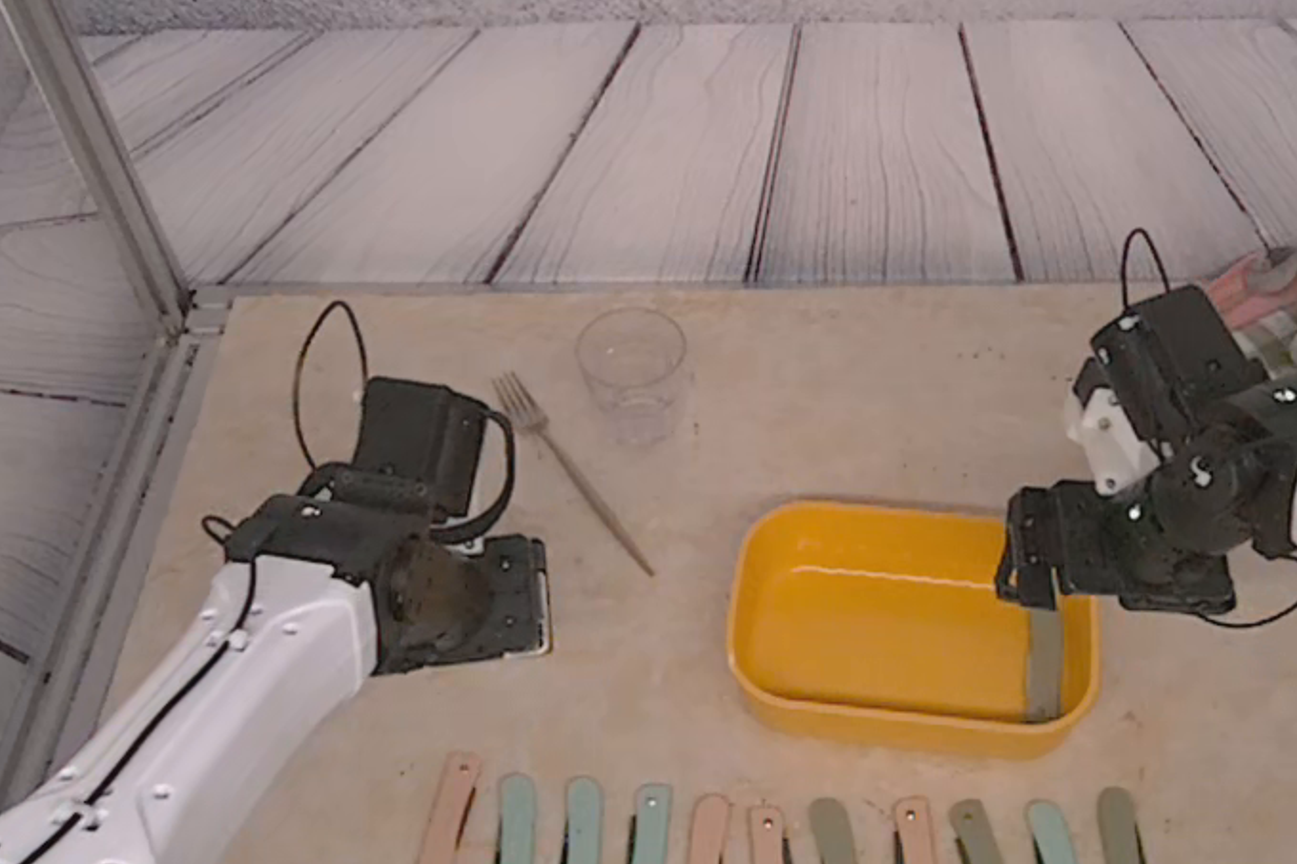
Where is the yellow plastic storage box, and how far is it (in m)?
(864, 628), 1.024 m
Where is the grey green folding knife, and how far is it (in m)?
(975, 843), 0.918 m
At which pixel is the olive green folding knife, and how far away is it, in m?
(830, 845), 0.919 m
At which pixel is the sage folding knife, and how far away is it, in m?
(1116, 817), 0.930 m
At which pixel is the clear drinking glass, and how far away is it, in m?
(636, 388), 1.146 m
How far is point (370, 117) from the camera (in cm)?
114.1
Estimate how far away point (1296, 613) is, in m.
0.733
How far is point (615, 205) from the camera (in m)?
1.206
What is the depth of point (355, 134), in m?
1.152
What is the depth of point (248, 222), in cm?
122.1
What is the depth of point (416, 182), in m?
1.187
